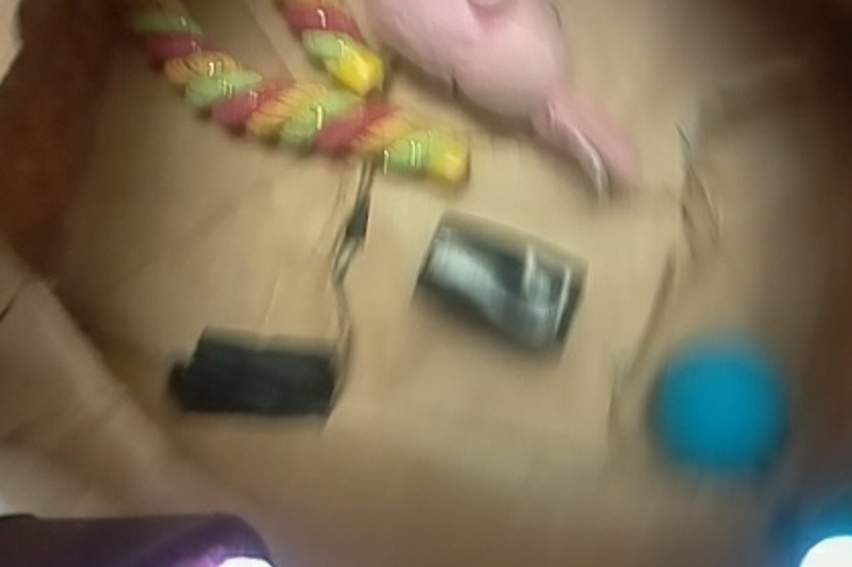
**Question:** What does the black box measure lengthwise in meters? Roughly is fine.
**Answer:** Roughly 0.05 m

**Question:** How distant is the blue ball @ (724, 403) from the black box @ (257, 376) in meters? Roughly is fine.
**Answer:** Roughly 0.15 m

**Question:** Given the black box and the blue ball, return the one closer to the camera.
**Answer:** The blue ball

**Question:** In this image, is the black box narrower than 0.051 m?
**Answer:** Yes

